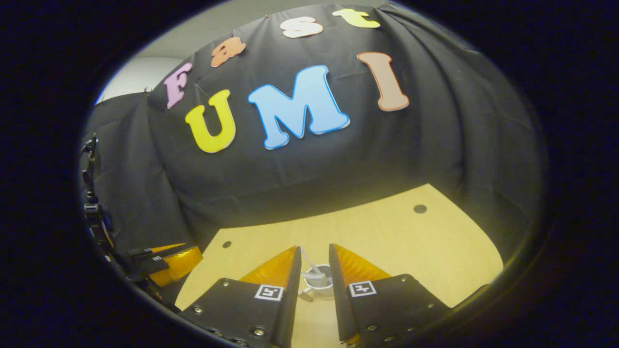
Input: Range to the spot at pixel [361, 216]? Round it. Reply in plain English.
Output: The spot at pixel [361, 216] sits 58 cm from the camera.
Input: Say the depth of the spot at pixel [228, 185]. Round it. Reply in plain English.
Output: The camera is separated from the spot at pixel [228, 185] by 69 cm.
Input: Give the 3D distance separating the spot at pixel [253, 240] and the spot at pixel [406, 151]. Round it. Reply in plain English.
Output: In the real scene, the spot at pixel [253, 240] and the spot at pixel [406, 151] are separated by 78 cm, point to point.
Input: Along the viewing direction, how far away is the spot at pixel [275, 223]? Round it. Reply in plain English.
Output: The z-distance from the camera to the spot at pixel [275, 223] is 74 cm.
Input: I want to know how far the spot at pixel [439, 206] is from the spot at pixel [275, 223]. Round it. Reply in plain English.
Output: The real-world distance between the spot at pixel [439, 206] and the spot at pixel [275, 223] is approximately 72 cm.
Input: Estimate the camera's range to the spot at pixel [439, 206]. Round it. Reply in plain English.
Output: The z-distance from the camera to the spot at pixel [439, 206] is 43 cm.
